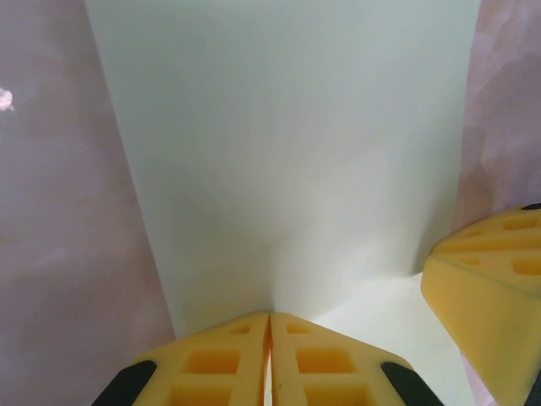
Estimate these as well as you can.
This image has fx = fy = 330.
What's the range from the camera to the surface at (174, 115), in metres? 0.064 metres
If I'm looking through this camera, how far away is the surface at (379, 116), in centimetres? 8.3 centimetres
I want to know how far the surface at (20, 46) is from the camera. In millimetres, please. 51 millimetres
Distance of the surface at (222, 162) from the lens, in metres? 0.071 metres
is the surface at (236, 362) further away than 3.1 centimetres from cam Yes
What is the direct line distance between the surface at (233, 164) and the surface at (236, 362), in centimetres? 4.2 centimetres
